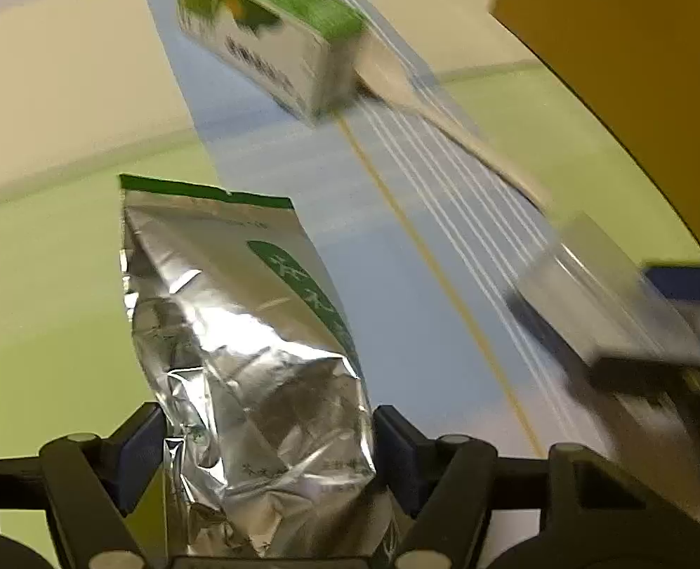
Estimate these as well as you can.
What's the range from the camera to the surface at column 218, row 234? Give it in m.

The camera is 0.139 meters from the surface at column 218, row 234.

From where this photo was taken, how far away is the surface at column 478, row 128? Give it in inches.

That's 10.9 inches.

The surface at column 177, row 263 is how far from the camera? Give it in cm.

Roughly 12.8 centimeters.

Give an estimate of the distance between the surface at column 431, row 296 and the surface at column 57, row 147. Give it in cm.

18.8 centimeters or so.

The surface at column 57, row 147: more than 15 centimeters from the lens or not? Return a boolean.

True

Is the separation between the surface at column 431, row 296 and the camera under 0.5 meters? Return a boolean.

True

